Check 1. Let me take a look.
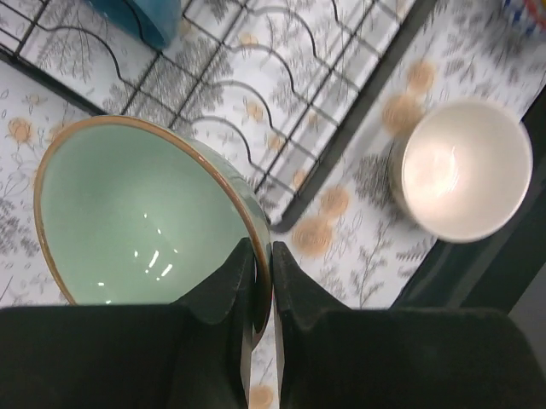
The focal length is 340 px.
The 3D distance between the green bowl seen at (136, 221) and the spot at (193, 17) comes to 0.215 m.
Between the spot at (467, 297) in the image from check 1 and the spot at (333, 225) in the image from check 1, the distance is 0.173 m.
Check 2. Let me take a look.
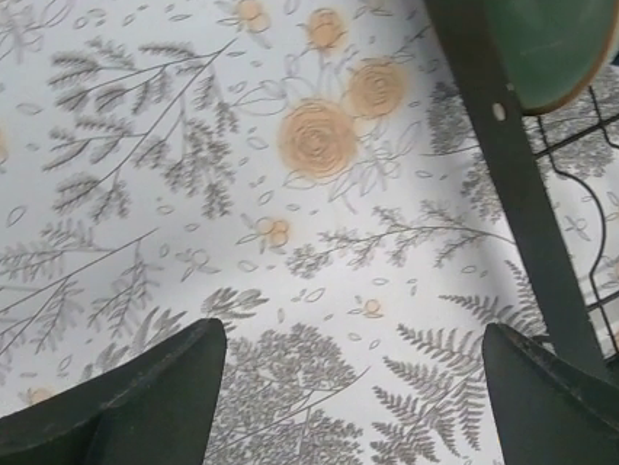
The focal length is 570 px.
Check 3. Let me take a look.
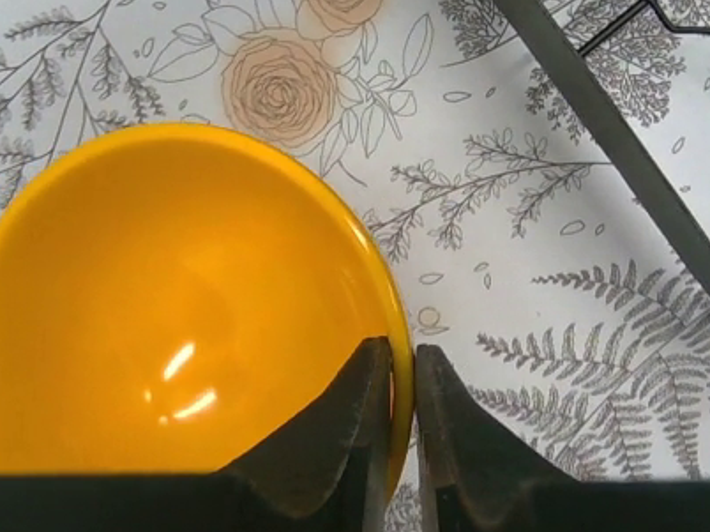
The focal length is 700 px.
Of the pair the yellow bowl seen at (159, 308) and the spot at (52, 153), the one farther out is the spot at (52, 153).
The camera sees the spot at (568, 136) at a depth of 0.225 m.
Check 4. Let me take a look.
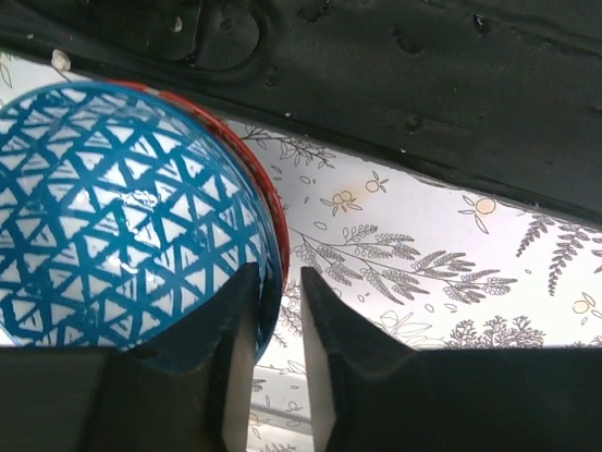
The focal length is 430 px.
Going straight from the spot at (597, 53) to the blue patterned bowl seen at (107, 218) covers 0.206 m.
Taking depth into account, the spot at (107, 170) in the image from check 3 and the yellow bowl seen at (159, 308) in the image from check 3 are 0.038 m apart.
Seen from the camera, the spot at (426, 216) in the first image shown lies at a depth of 0.323 m.
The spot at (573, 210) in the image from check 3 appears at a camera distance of 0.230 m.
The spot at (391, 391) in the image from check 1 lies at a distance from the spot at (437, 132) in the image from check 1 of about 0.351 m.
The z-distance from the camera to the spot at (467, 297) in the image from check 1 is 0.356 m.
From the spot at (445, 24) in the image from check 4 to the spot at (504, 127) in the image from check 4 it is 0.050 m.
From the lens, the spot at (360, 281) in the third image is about 0.153 m away.
